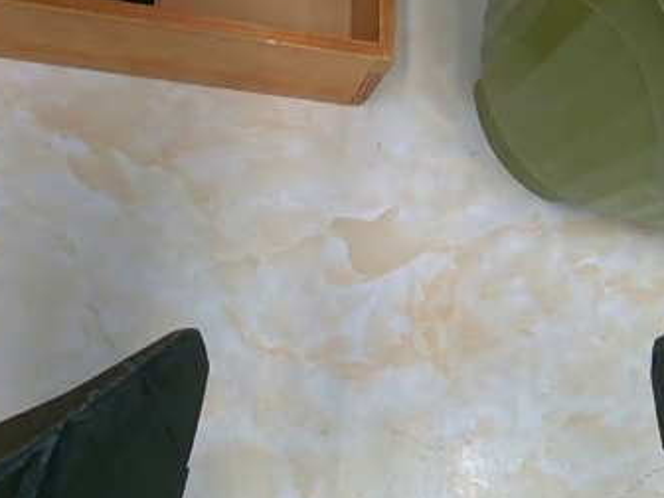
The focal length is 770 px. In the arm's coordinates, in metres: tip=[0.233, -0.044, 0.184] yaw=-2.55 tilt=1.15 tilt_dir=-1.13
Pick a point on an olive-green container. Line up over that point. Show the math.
Olive-green container: pixel (633, 103)
Going straight down, the gripper lands at: (290, 406)
Error right in the image ≈ 0.089 m
Error up in the image ≈ 0.092 m
Image right, in the arm's axes = (cos(yaw), sin(yaw)) = (cos(-2.55), sin(-2.55)) = (-0.830, -0.558)
Image up, in the arm's axes = (-sin(yaw), cos(yaw)) = (0.558, -0.830)
Move = error right × image right + error up × image up = 0.089 × (-0.830, -0.558) + 0.092 × (0.558, -0.830) = (-0.023, -0.126) m
New position = tip + move = (0.233, -0.044) + (-0.023, -0.126) = (0.210, -0.170) m
Distance to move = √((-0.023)² + (-0.126)²) = 0.128 m
Lined up to begin with (within 0.02 m)? 0.128 ≥ 0.02, so no
